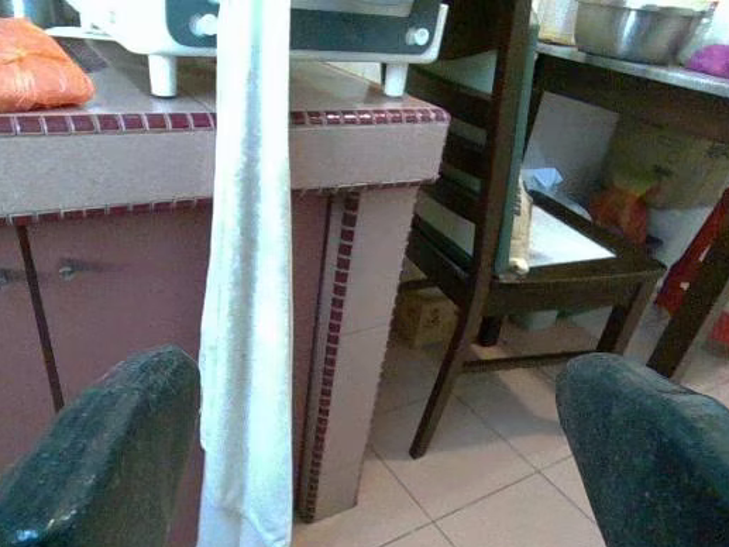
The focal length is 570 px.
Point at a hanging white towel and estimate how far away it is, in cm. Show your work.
Location: (244, 281)
Endpoints: (206, 292), (292, 294)
Size in the image = √((292 - 206)² + (294 - 292)²) = 86 px
True size ≈ 8.6 cm
Depth = focal length · true size / size in the image = 570 · 8.6 / 86 = 57.0 cm
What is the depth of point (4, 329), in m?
0.567
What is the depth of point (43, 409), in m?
0.642
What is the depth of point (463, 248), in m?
0.974
